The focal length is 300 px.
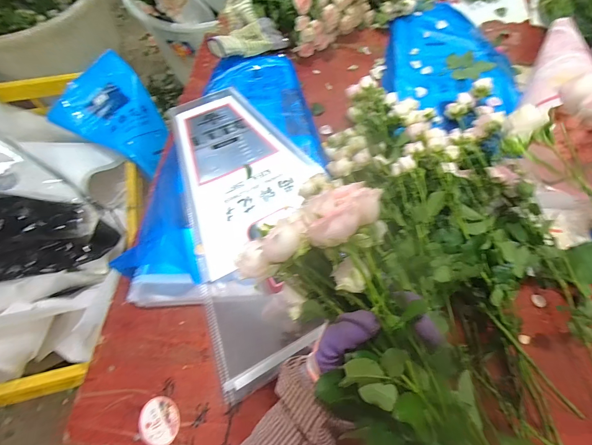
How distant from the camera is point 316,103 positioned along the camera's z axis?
721mm

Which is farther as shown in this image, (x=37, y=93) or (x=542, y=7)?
(x=37, y=93)

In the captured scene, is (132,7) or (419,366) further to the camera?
(132,7)

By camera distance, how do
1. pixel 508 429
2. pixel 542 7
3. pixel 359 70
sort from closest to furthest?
1. pixel 508 429
2. pixel 359 70
3. pixel 542 7

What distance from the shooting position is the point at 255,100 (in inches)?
26.83

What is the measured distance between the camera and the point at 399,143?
587mm

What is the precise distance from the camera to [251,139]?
642mm

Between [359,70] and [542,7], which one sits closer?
[359,70]

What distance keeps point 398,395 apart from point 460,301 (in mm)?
334

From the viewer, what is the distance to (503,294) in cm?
47.7

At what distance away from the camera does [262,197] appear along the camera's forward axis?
1.924 feet

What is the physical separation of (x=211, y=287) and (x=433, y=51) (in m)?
0.770

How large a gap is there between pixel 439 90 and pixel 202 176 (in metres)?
0.574

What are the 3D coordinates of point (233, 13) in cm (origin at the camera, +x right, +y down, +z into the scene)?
(-16.5, -55.4, 79.0)

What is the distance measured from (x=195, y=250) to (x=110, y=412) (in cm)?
27.6

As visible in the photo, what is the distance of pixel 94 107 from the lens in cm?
106.4

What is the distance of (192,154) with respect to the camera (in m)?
0.615

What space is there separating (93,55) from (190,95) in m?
1.221

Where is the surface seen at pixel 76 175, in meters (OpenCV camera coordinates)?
(-0.719, -0.152, 0.979)

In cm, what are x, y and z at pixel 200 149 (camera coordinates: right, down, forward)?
(-20.0, -15.2, 62.0)

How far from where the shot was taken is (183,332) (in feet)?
1.652

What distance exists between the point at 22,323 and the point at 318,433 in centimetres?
88.6

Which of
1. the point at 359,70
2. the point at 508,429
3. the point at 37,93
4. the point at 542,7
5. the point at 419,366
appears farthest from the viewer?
the point at 37,93
